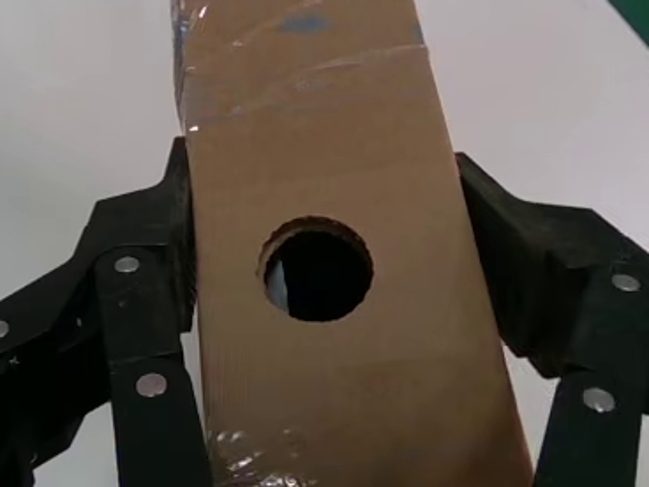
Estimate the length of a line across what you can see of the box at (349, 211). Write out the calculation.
Real span ~ 4.8 cm
Edges: (197, 225), (464, 202)
Span in pixels = sqrt((464 - 197)**2 + (225 - 202)**2) = 268 px
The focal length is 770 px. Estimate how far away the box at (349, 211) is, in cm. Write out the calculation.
Depth = focal length * real span / span in pixels = 770 * 4.8 / 268 = 13.8 cm
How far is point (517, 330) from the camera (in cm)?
13.2
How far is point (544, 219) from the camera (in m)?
0.131
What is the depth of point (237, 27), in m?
0.157
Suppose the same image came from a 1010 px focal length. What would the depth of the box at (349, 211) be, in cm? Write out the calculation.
Depth = focal length * real span / span in pixels = 1010 * 4.8 / 268 = 18.1 cm
